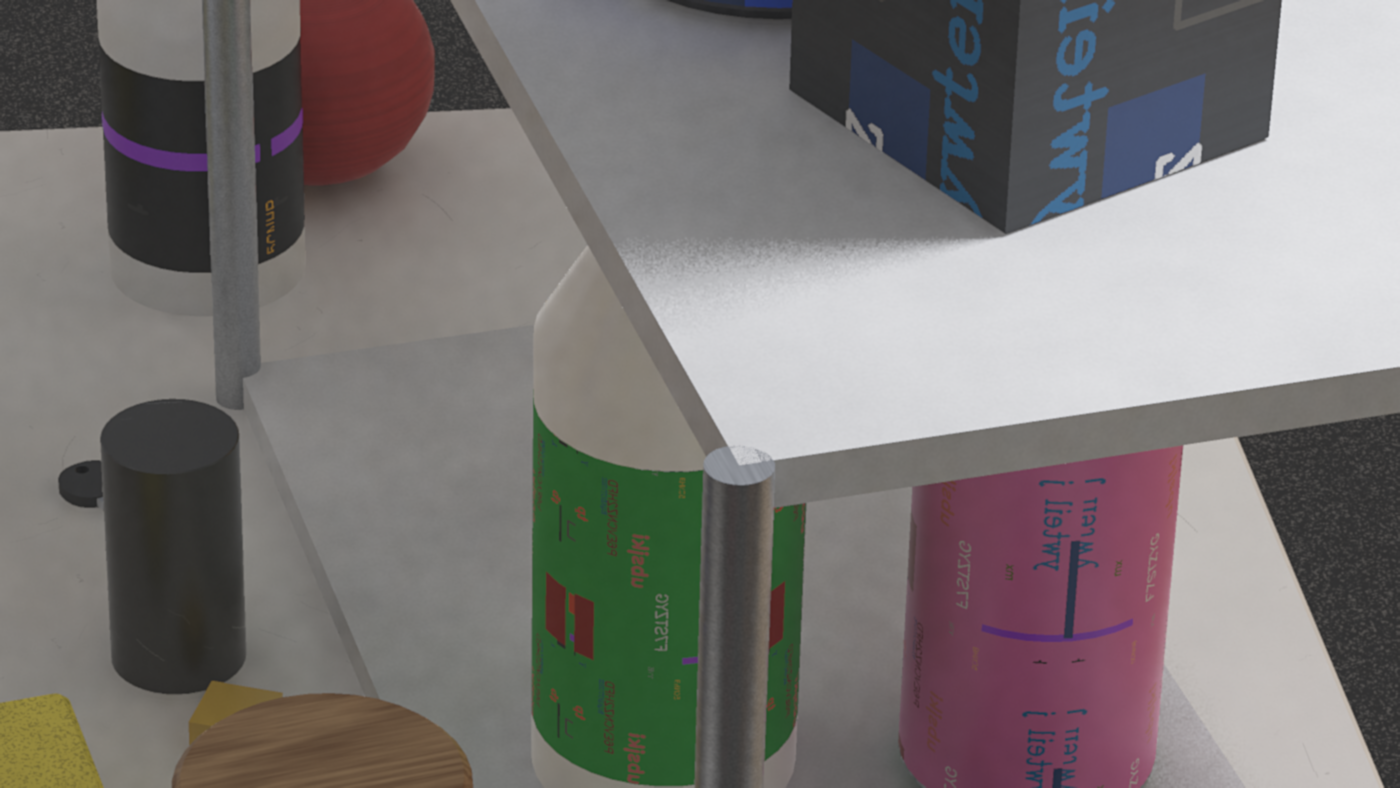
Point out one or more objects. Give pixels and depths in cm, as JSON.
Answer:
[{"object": "can", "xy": [1039, 624], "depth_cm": 120.0}]

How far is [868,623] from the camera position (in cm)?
131.2

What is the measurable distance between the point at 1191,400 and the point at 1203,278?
0.04m

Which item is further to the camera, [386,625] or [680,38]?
[386,625]

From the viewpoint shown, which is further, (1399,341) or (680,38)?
(680,38)

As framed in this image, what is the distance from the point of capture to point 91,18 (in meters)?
3.02

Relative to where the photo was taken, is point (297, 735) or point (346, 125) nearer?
point (297, 735)

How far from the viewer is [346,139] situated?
149.0 cm

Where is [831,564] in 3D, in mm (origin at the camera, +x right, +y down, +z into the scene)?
(36, 46, 1336)

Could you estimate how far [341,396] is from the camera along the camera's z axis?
1402 mm

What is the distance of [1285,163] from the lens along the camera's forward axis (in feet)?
3.32

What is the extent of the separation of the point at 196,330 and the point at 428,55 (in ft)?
0.40

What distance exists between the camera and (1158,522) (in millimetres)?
1199

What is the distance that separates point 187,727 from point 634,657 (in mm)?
144

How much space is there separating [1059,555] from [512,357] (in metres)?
0.28

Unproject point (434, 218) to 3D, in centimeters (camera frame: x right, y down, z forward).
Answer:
(-8.2, -5.4, 150.9)

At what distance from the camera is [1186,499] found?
4.549ft

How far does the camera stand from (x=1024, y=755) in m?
1.22
